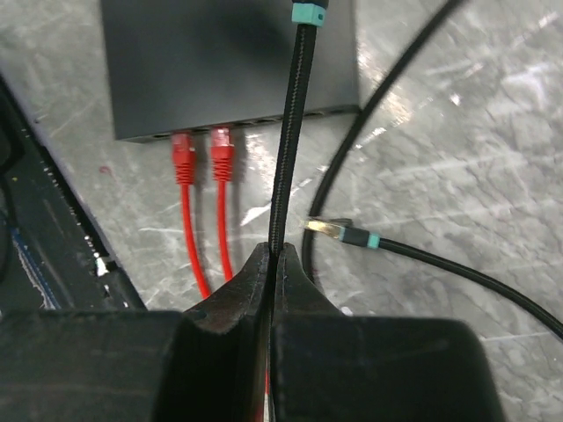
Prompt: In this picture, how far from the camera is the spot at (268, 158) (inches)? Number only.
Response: 9

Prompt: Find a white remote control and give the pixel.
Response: no white remote control in view

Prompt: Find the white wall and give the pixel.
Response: not in the image

